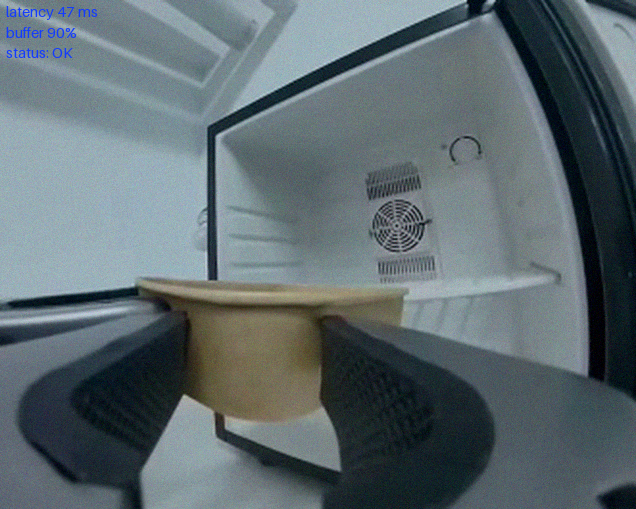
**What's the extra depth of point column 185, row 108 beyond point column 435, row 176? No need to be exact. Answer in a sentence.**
Measured from the camera, point column 185, row 108 sits behind point column 435, row 176 by 20 in.

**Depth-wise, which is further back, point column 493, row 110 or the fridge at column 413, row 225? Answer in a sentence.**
Between point column 493, row 110 and the fridge at column 413, row 225, the greater distance from the camera belongs to the fridge at column 413, row 225.

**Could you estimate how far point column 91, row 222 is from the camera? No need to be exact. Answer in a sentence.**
Point column 91, row 222 appears at a camera distance of 26 in.

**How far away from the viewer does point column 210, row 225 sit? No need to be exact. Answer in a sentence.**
From the viewpoint of this photo, point column 210, row 225 is 15 in away.

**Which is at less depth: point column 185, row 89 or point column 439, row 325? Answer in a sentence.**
Of point column 185, row 89 and point column 439, row 325, the one in front from the camera's view is point column 439, row 325.

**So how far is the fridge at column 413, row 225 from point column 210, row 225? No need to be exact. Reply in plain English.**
Straight-line distance, the fridge at column 413, row 225 to point column 210, row 225: 12 in.

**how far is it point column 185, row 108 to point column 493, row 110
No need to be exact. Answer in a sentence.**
Between point column 185, row 108 and point column 493, row 110, the distance is 41 in.

